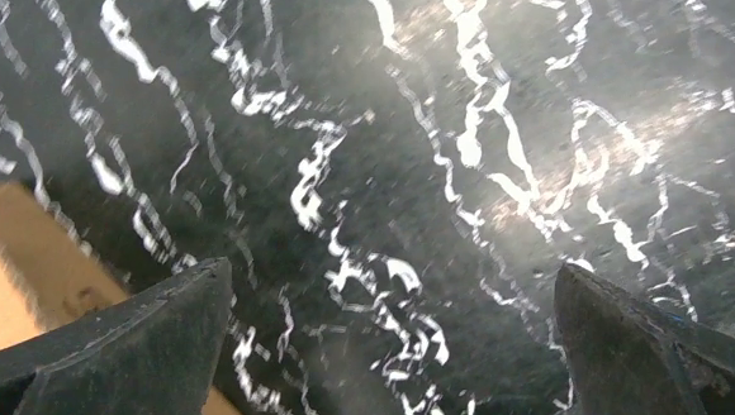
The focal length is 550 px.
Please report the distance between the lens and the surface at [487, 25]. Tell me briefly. 0.320 metres from the camera.
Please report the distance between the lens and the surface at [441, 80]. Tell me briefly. 0.327 metres from the camera.
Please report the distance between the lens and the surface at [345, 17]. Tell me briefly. 0.324 metres from the camera.
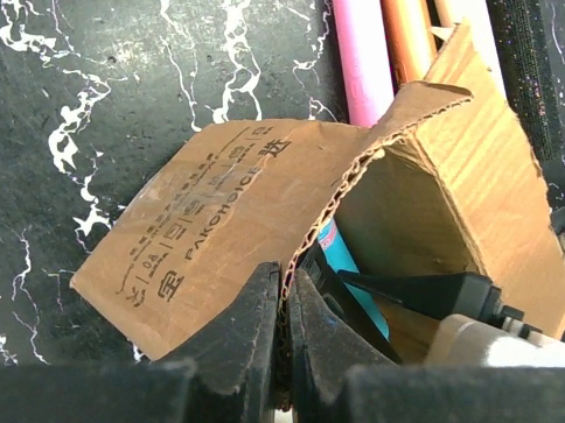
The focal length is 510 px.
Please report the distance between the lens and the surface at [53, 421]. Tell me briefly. 0.031 metres from the camera.
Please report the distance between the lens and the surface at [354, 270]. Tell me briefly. 0.314 metres from the camera.
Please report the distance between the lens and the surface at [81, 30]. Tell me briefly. 0.322 metres from the camera.
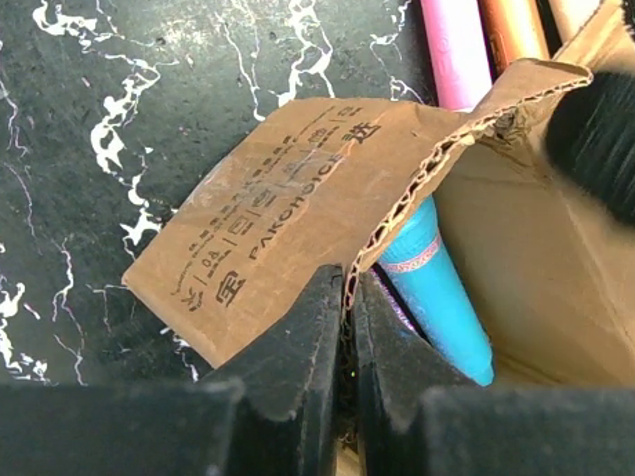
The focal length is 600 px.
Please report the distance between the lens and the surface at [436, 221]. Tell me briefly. 0.292 metres from the camera.
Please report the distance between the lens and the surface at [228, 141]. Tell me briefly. 0.358 metres from the camera.
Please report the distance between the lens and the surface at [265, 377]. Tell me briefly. 0.082 metres from the camera.
